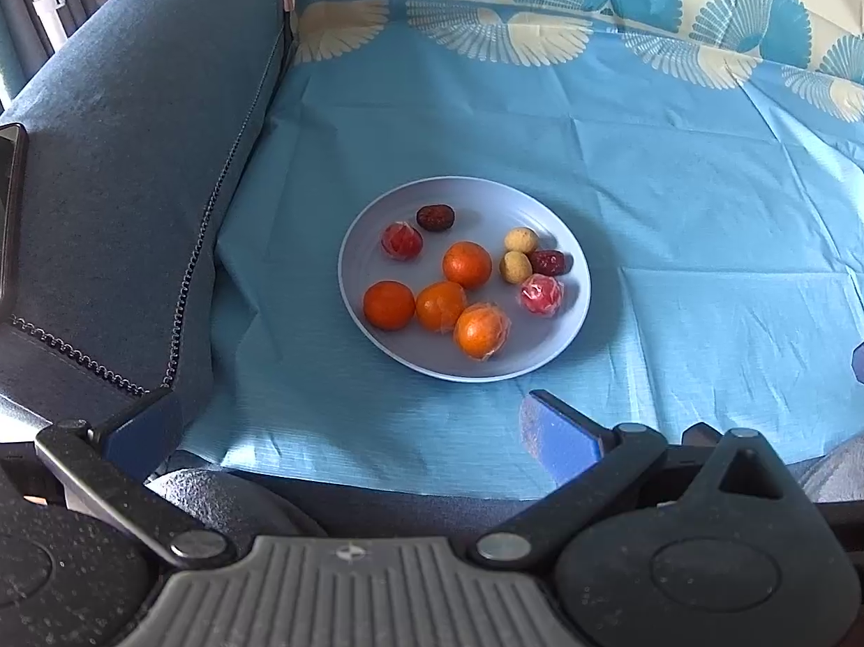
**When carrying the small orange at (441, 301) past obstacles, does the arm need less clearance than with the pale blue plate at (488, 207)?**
yes

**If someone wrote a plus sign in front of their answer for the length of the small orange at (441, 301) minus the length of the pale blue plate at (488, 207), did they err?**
yes

